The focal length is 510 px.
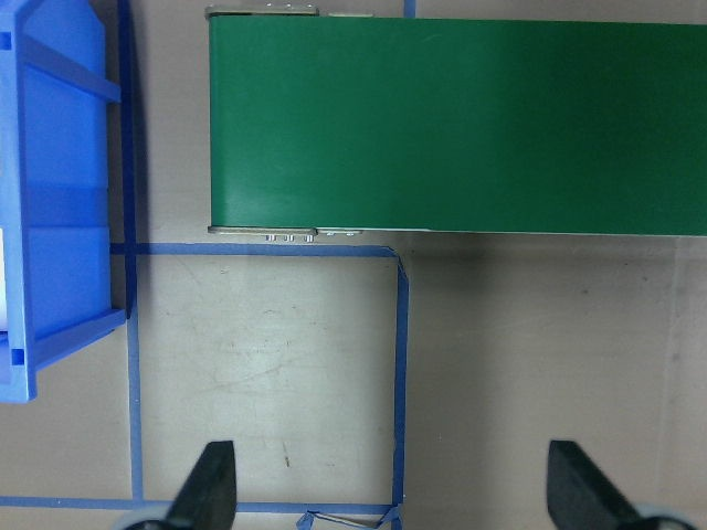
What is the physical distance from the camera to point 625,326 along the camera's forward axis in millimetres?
454

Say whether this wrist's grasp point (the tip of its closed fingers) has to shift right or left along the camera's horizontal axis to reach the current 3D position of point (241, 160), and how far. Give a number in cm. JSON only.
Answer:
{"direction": "left", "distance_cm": 9.6}

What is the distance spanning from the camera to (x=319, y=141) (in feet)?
1.22

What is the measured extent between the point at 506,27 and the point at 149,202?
0.32 metres

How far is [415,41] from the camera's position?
36.4 cm

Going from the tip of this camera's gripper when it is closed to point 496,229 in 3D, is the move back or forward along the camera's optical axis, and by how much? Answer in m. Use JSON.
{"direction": "forward", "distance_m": 0.215}

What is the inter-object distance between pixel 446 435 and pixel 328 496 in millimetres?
123

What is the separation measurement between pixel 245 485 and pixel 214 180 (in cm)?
28.1

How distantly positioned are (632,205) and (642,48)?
0.11 metres

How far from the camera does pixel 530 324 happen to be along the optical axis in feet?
1.49

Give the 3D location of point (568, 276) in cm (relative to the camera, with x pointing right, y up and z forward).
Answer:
(18.6, -0.8, 44.9)

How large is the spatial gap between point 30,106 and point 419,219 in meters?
0.27

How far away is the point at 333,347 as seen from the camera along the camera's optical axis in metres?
0.46

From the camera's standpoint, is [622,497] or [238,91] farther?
[238,91]

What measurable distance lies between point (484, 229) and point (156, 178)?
0.914ft

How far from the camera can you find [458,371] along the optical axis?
0.46 meters

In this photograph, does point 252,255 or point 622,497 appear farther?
point 252,255

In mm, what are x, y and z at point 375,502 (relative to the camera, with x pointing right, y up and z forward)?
(17, -218, 472)

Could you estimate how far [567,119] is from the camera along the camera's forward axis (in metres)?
0.37

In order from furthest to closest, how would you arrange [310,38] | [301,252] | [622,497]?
[301,252] > [310,38] > [622,497]

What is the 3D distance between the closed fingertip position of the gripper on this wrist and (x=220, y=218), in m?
0.26

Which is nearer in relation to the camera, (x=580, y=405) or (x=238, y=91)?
(x=238, y=91)

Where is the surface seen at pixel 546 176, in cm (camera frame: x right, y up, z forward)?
(13.8, 6.6, 37.3)

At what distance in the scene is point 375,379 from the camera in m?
0.46

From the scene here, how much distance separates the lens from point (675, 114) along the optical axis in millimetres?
369

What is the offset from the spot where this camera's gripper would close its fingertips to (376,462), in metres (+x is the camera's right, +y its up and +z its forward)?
(0.006, -0.121, 0.308)

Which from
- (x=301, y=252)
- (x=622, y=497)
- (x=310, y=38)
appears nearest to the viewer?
(x=622, y=497)
